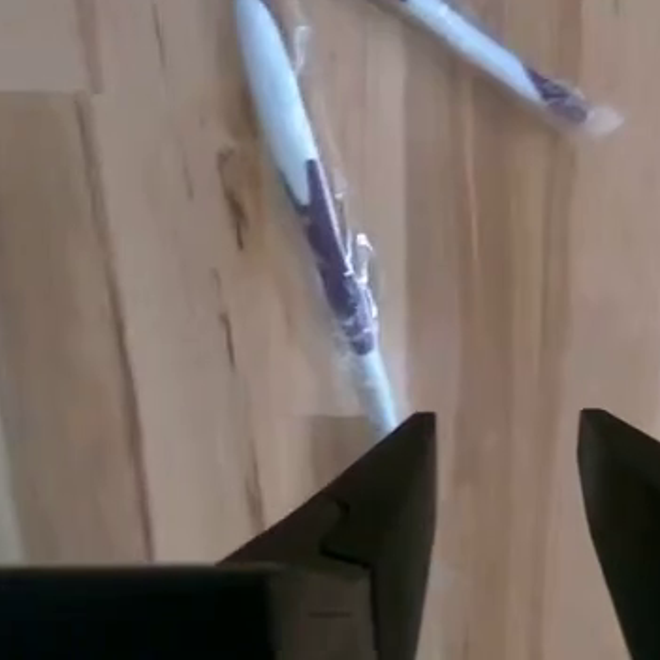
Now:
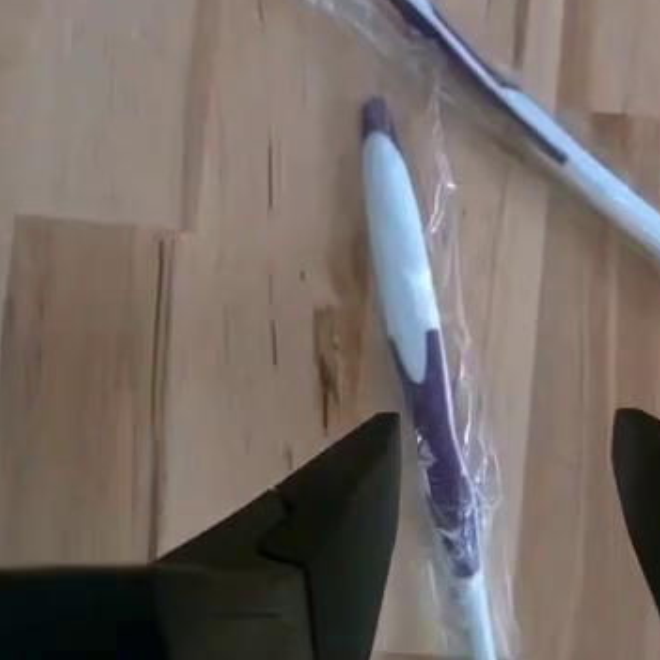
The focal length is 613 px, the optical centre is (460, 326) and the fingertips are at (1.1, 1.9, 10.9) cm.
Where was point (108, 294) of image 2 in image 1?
[44, 155]
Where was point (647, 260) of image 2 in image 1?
[491, 84]
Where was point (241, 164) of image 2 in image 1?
[131, 29]
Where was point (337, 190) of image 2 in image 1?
[219, 47]
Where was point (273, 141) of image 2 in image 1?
[156, 6]
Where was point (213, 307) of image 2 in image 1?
[132, 159]
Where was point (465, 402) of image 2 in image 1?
[348, 216]
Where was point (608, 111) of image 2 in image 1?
out of view
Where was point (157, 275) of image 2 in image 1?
[80, 135]
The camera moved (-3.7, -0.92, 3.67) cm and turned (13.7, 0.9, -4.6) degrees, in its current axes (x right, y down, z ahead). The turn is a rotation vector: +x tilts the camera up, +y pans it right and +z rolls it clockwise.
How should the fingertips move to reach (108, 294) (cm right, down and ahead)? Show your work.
Same point in image 1: (44, 155)
Lens distortion: small
Without the rotation = (44, 155) rotated by (-13.7, -0.9, 4.6) degrees = (57, 273)
Shift in x = 57 − 108 = -51 px
Pixels from centre = 57 − 460 = -403 px
Depth = (focal length × move right − pixels from centre × move ahead) ÷ shift = (613 × (-3.7) − (-403) × 3.67) ÷ (-51) = (-2268.1 − (-1479.01)) ÷ (-51) = -789.09 ÷ (-51) = 15.5 cm
Right of the camera = (x − centre x) × depth ÷ focal length = (108 − 460) × 15.5 ÷ 613 = -8.9 cm
Down from the camera = (y − centre y) × depth ÷ focal length = (294 − 326) × 15.5 ÷ 613 = -0.8 cm
Offset = (right, down, depth) − fingertips = (-8.9, -0.8, 15.5) − (1.1, 1.9, 10.9) = (-10.0, -2.7, 4.6) cm
Between the fingers? no
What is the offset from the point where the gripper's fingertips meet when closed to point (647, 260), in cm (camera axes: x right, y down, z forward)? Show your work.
Same point in image 1: (491, 84)
Lens distortion: small
Without the rotation = (491, 84) rotated by (-13.7, -0.9, 4.6) degrees = (492, 244)
Shift in x = 492 − 647 = -155 px
Pixels from centre = 492 − 460 = 32 px
Depth = (focal length × move right − pixels from centre × move ahead) ÷ shift = (613 × (-3.7) − 32 × 3.67) ÷ (-155) = (-2268.1 − 117.44) ÷ (-155) = -2385.54 ÷ (-155) = 15.4 cm
Right of the camera = (x − centre x) × depth ÷ focal length = (647 − 460) × 15.4 ÷ 613 = 4.7 cm
Down from the camera = (y − centre y) × depth ÷ focal length = (260 − 326) × 15.4 ÷ 613 = -1.7 cm
Offset = (right, down, depth) − fingertips = (4.7, -1.7, 15.4) − (1.1, 1.9, 10.9) = (3.6, -3.6, 4.5) cm
Between the fingers? no
